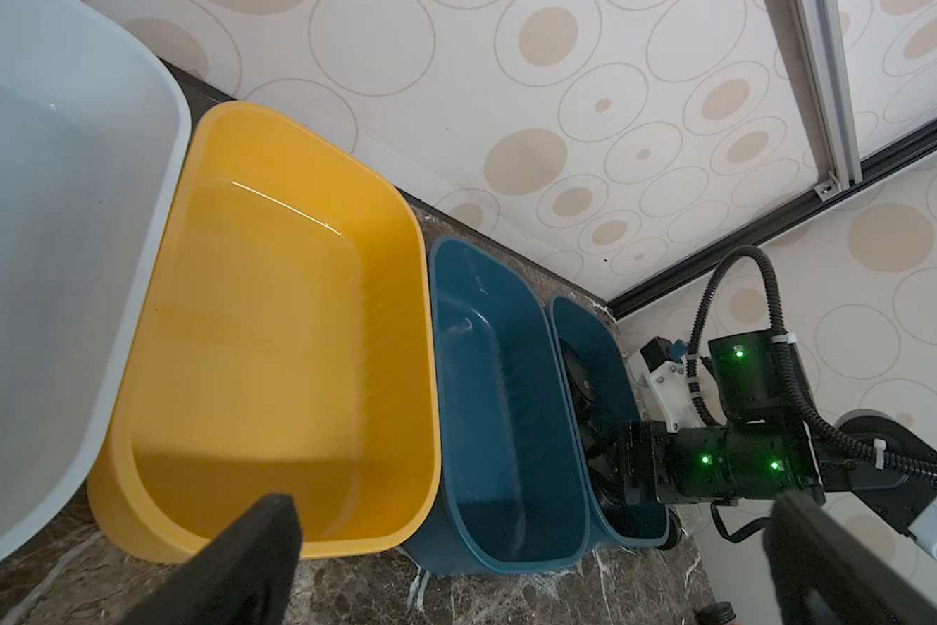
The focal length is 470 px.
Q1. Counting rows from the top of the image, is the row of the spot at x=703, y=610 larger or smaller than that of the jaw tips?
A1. The row number is larger for the spot at x=703, y=610.

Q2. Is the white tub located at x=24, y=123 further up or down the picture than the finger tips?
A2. The white tub located at x=24, y=123 is further up in the picture.

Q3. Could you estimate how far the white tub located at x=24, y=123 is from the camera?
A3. I'd say 24.4 cm.

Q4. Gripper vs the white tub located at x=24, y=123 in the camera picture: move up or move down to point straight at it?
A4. Up, in its own frame.

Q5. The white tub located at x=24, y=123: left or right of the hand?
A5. Left, judging by the image.

